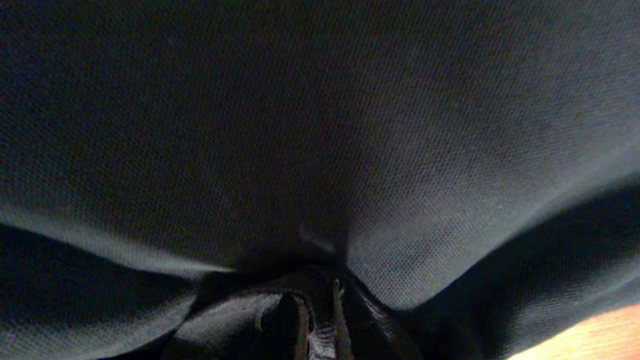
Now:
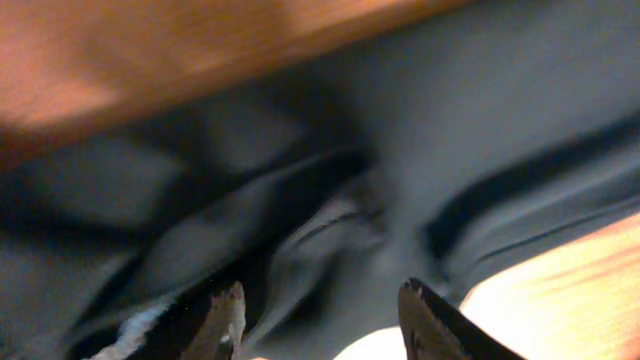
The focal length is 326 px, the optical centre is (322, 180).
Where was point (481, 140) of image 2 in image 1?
[618, 138]
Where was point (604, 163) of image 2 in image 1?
out of view
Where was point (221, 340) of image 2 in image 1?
on the gripper
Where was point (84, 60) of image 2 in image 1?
out of view
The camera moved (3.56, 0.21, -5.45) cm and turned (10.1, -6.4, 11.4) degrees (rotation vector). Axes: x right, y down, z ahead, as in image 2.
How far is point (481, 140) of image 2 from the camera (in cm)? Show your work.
In image 1: (618, 138)
Lens distortion: small
Corrected for the turn = (618, 138) rotated by (-10.1, 6.4, -11.4) degrees = (673, 127)
Parallax in x = 673 - 481 = 192 px
Pixels from centre = 673 - 322 = 351 px
Depth = (focal length × move right - pixels from centre × move ahead) / parallax = (326 × 3.56 - 351 × (-5.45)) / 192 = (1160.56 - (-1912.95)) / 192 = 3073.51 / 192 = 16.0 cm
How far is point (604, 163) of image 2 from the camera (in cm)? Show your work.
In image 1: out of view, so can't triangulate
Depth ≈ 17.3 cm
